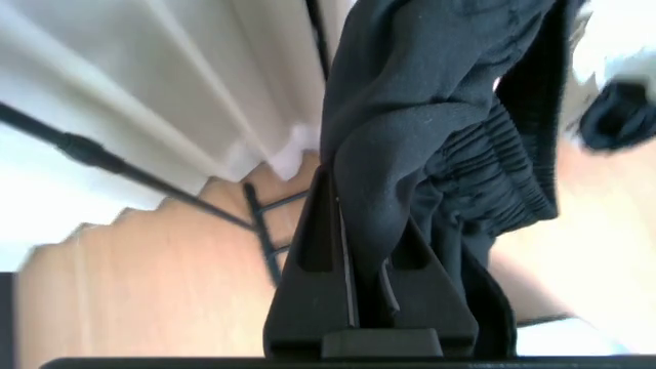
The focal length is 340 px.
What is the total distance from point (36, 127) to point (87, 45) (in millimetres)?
207

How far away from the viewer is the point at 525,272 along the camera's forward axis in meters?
1.047

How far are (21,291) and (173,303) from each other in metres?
0.653

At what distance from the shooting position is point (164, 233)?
4.197ft

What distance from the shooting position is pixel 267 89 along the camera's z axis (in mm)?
775

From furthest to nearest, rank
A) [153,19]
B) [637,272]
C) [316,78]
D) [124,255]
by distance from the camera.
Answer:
[124,255] > [637,272] > [316,78] > [153,19]

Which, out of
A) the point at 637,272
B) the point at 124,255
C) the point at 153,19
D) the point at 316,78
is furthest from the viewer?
the point at 124,255

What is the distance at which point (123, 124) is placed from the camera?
0.722m

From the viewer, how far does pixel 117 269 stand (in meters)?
1.261

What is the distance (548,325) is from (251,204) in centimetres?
100.7

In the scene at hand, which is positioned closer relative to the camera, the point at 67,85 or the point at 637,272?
the point at 67,85

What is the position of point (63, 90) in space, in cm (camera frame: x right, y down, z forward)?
(-45.4, -16.5, 57.4)

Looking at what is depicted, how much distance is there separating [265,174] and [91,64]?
78.8 centimetres

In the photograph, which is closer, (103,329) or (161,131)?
(161,131)

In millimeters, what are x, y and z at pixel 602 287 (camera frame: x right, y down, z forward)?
(835, 307, 1001)

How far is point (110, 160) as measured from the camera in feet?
1.498

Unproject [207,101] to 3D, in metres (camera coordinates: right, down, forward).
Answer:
(-0.261, -0.186, 0.742)

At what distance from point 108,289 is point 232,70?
1047mm

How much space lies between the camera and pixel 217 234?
4.083 feet

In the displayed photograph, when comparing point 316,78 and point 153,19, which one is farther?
point 316,78

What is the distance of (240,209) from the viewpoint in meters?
1.255

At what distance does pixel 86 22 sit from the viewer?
0.469 metres

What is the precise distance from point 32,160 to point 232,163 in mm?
492
